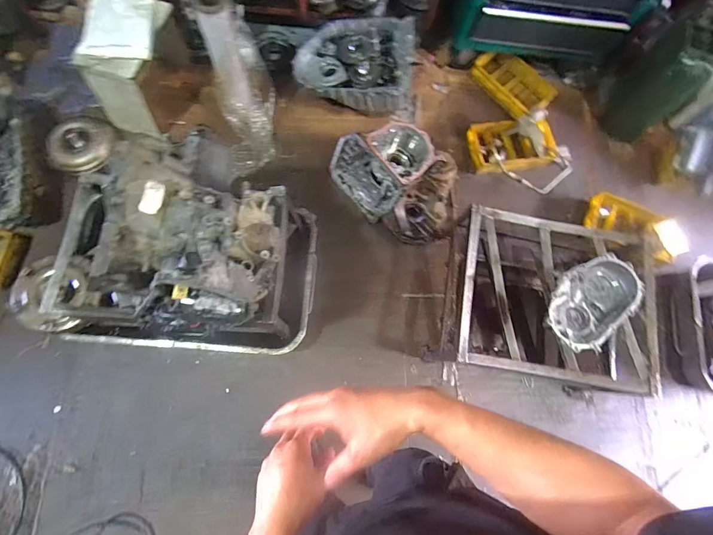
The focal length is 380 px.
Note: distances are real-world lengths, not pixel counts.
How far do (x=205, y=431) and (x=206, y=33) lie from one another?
1362 millimetres

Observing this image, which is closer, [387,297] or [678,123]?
[387,297]

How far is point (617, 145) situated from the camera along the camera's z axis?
160.1cm

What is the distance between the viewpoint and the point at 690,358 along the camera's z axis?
1269 mm

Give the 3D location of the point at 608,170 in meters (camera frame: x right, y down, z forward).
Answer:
(1.073, -0.411, 1.600)

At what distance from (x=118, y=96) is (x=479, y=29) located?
1.50 metres

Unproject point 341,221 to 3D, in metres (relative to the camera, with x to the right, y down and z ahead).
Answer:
(-0.060, -0.181, 1.471)

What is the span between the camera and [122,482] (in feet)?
4.04

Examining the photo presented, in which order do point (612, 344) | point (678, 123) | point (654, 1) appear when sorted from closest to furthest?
point (612, 344) < point (654, 1) < point (678, 123)

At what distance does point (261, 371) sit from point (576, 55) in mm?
1834

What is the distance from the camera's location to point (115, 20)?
1309 millimetres

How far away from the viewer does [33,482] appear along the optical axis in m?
1.22

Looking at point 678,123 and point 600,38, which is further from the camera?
point 678,123

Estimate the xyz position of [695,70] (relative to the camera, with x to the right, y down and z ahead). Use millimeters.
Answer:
(1197, -695, 1326)

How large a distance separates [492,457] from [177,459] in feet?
4.04

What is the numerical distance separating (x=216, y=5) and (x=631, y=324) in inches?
63.96

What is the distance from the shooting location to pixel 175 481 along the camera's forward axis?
1231mm

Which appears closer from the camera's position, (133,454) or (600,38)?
(133,454)

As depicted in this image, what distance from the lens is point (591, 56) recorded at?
5.283ft

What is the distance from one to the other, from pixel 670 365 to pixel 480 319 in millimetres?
658

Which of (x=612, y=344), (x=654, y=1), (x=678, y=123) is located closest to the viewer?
(x=612, y=344)

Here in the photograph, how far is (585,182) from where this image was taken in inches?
64.57

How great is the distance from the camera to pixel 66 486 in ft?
3.97
